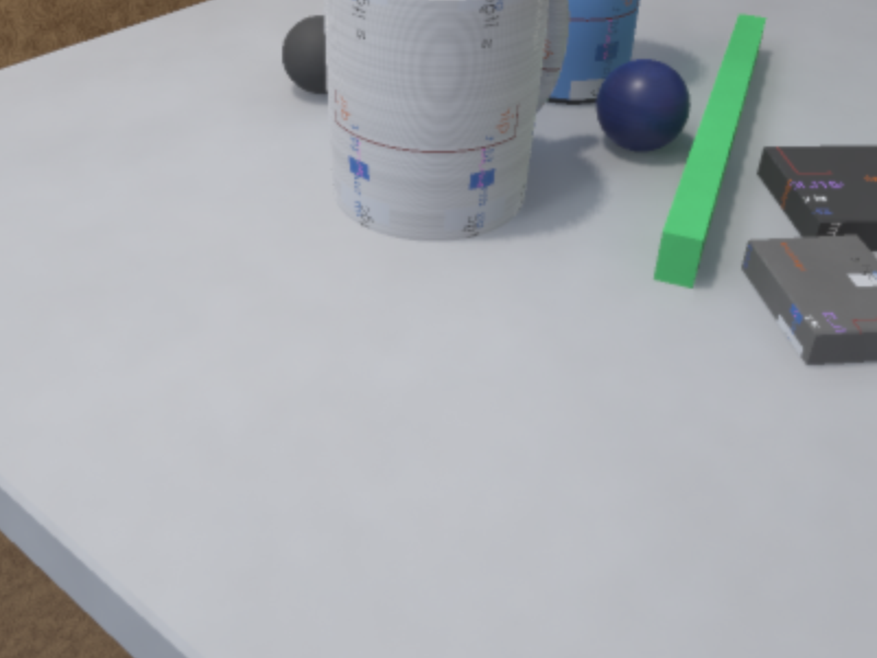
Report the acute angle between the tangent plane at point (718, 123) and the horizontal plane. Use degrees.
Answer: 0°.
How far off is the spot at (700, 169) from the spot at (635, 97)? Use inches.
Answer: 2 in.
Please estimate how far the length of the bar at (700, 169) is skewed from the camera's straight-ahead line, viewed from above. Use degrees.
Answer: 19°.
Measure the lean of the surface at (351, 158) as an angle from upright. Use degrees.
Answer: 2°.
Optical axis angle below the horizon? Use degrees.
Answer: 38°.
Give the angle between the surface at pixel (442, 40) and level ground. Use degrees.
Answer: 90°.
